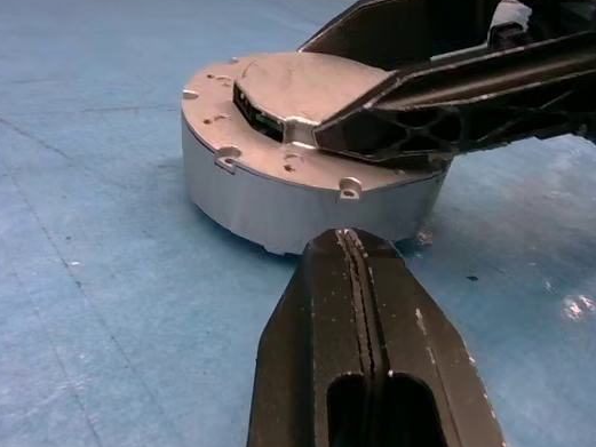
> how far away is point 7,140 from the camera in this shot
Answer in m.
around 0.173 meters
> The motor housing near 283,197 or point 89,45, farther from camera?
point 89,45
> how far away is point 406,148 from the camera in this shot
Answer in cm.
around 12.0 centimeters
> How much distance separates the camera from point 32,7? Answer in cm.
around 34.4 centimeters
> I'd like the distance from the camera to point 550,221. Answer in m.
around 0.191 meters
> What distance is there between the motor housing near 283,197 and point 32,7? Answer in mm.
around 341 millimeters
